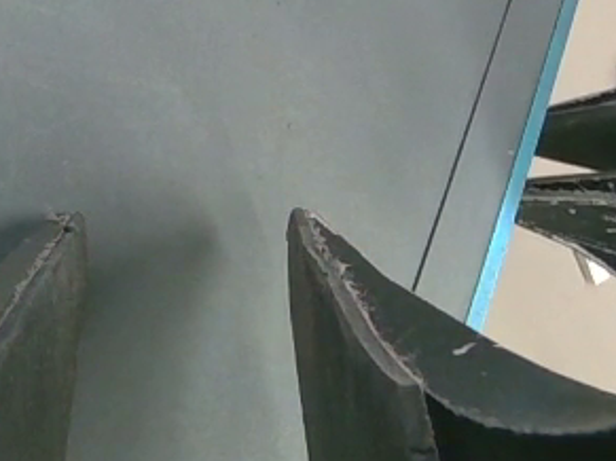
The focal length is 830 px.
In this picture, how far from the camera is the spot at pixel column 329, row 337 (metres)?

0.112 m.

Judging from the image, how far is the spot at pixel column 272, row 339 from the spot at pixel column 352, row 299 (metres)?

0.069 m.

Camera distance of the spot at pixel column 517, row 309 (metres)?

0.596 m.

